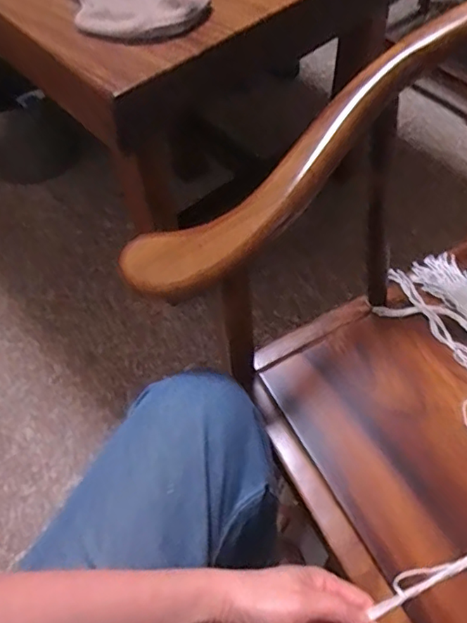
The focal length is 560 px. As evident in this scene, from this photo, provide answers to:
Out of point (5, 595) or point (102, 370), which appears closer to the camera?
point (5, 595)

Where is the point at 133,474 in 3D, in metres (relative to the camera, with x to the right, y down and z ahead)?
(-0.083, 0.135, 0.474)

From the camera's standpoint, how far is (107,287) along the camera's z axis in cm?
138.6

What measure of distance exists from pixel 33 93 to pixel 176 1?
1.367m

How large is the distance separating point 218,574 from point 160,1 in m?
0.474

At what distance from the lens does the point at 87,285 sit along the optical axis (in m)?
1.397

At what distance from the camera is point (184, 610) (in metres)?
0.419

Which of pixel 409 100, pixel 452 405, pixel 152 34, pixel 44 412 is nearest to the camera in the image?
pixel 152 34

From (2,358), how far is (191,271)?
0.931 metres

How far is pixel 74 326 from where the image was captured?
4.385 feet

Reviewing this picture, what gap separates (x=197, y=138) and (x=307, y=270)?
0.420m

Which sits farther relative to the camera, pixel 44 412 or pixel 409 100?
pixel 409 100

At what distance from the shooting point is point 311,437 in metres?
0.648

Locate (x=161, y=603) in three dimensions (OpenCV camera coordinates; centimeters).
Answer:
(-5.2, 21.0, 41.5)

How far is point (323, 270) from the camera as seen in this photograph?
1.298 metres

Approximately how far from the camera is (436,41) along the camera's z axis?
1.557ft

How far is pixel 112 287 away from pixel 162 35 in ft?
3.133

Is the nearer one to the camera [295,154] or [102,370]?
[295,154]

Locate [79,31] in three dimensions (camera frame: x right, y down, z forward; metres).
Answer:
(-0.133, -0.243, 0.476)

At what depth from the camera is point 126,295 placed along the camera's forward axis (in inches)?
53.62

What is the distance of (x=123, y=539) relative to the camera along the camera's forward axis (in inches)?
17.91

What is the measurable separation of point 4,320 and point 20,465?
352 millimetres

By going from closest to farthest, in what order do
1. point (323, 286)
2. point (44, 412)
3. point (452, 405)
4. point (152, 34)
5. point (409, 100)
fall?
point (152, 34) → point (452, 405) → point (44, 412) → point (323, 286) → point (409, 100)
